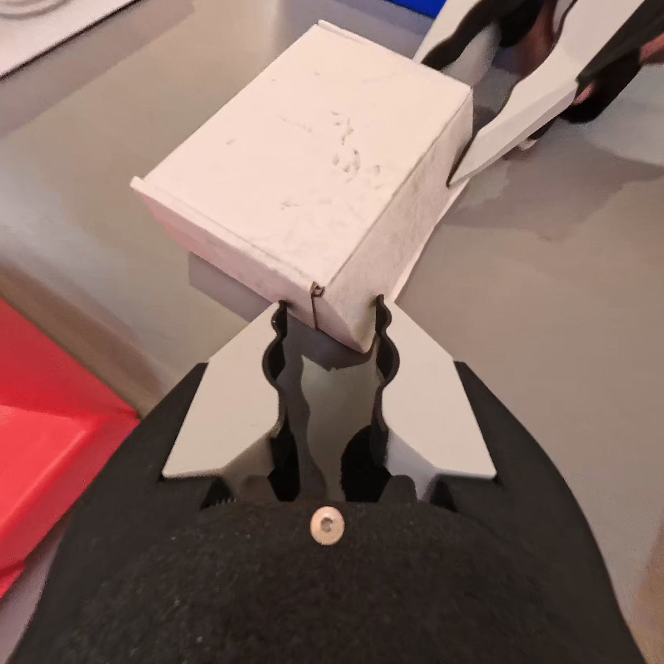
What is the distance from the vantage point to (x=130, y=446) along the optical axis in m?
0.067

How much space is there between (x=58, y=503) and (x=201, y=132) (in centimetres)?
17.7

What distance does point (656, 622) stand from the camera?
12.1 cm

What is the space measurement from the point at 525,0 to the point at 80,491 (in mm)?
329

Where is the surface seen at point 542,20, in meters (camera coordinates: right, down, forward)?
(0.133, -0.196, 0.176)

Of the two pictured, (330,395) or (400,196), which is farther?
(330,395)

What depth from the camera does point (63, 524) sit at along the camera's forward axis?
0.134 m

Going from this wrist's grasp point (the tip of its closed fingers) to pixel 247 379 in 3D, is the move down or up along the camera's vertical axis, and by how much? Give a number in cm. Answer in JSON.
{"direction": "down", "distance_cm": 2.9}

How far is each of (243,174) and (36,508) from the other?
156 millimetres

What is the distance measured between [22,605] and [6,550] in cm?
5.9

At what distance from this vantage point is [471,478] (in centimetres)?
6.1

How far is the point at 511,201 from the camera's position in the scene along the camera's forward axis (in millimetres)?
195

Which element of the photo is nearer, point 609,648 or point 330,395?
point 609,648

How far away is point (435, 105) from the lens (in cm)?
14.5

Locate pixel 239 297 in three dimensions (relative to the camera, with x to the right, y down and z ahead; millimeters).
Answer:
(-58, -22, 173)

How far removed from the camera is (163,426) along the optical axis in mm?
72

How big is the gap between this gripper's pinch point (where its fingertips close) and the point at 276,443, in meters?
0.093

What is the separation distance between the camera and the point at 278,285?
13.2 cm

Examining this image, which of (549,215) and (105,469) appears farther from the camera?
(549,215)

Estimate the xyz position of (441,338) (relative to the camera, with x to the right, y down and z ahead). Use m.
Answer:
(0.064, 0.004, 0.163)

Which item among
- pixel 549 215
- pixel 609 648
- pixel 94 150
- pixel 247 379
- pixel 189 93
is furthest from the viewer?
pixel 189 93

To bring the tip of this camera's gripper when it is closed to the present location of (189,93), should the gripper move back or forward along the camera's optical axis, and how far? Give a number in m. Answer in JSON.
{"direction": "forward", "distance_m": 0.080}

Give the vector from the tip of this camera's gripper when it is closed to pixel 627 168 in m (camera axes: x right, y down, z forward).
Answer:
(0.217, -0.106, 0.052)

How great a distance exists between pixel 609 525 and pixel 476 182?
0.213 m

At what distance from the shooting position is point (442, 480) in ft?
0.203

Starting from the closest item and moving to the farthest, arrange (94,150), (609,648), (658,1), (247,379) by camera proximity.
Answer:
1. (609,648)
2. (247,379)
3. (658,1)
4. (94,150)
